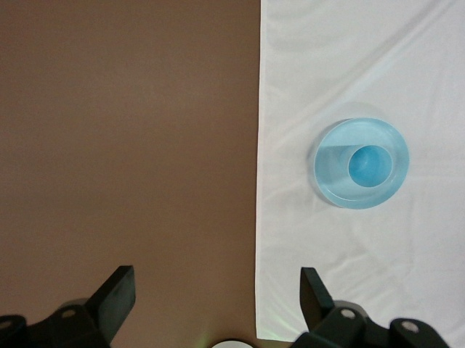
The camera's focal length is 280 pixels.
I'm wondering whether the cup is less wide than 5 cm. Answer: no
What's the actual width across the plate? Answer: 18.6 cm
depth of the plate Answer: 57.1 cm
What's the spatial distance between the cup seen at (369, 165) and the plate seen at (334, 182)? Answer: 7.3 cm
